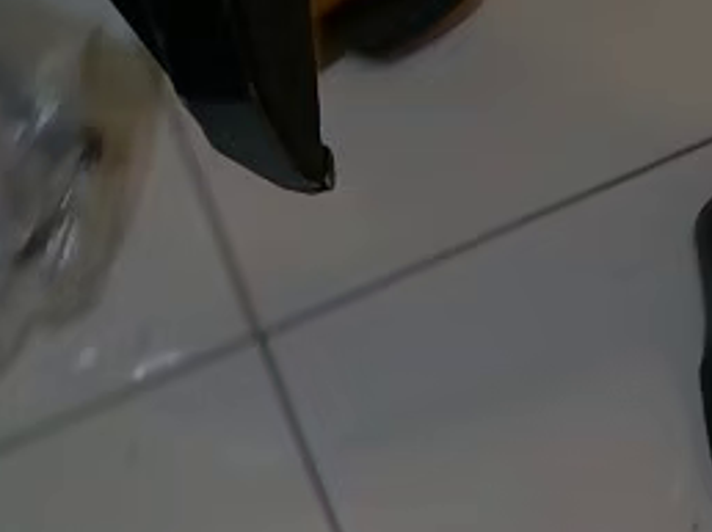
Query: What's the distance to the spot at pixel (75, 481) from the camera position? Report lengths in cm. A rough figure will do. Digits only.
Result: 61
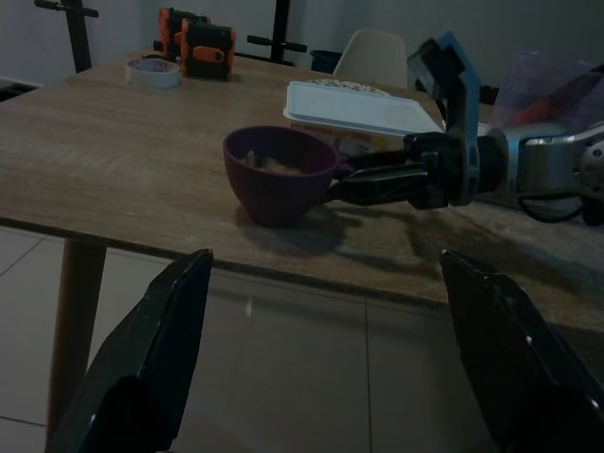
Query: What's the distance to the spot at pixel (92, 96) from the camera position? Report lengths in cm. A rough figure will do. Digits only.
Result: 49
